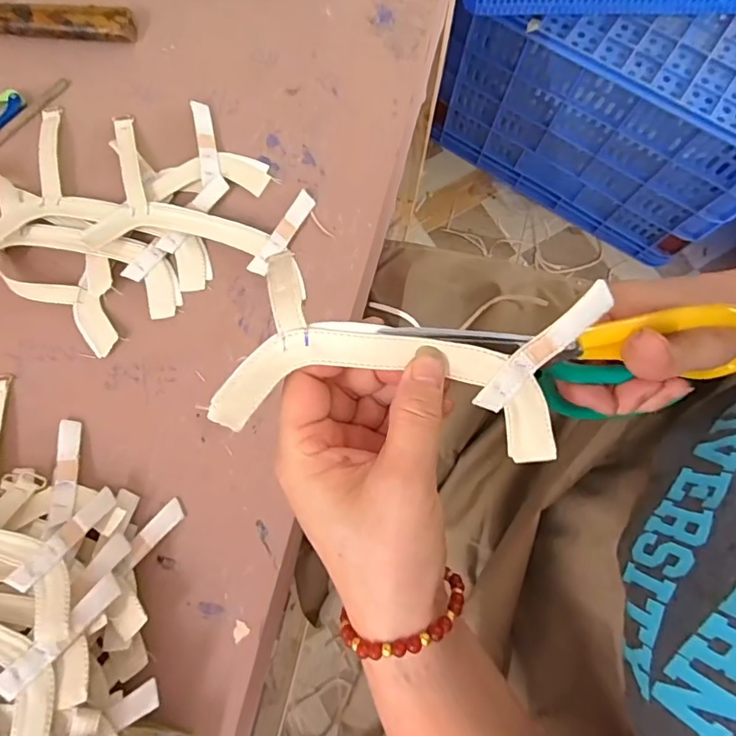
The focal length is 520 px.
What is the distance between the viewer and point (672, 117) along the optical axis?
79.0cm

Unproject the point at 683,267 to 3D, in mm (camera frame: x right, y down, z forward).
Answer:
(639, -207, 1111)

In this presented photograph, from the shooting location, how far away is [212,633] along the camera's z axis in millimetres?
338

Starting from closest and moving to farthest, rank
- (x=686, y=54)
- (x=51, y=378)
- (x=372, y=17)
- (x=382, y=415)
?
(x=382, y=415) → (x=51, y=378) → (x=372, y=17) → (x=686, y=54)

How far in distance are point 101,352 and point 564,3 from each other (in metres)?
0.80

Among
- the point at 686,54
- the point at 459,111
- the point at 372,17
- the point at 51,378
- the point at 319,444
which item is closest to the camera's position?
the point at 319,444

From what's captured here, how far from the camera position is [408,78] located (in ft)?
1.33

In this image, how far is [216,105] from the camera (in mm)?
397

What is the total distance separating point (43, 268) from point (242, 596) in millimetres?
271

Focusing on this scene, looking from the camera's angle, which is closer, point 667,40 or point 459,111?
point 667,40

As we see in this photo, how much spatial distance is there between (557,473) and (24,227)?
0.41 meters

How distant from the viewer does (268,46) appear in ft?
1.35

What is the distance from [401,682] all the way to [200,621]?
17.3cm

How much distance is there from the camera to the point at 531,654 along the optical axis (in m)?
0.36

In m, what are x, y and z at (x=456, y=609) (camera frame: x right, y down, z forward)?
(0.036, 0.101, 0.230)

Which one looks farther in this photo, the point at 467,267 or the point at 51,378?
the point at 467,267

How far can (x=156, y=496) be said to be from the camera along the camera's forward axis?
350 mm

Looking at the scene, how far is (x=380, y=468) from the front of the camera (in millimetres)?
216

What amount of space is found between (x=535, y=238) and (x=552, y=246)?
3.8 centimetres

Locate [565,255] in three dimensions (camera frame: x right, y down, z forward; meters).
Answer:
(0.411, -0.239, 1.121)

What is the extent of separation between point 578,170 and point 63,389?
3.164 ft

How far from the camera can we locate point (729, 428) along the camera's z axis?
0.28 metres

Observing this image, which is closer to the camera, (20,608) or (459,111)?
(20,608)
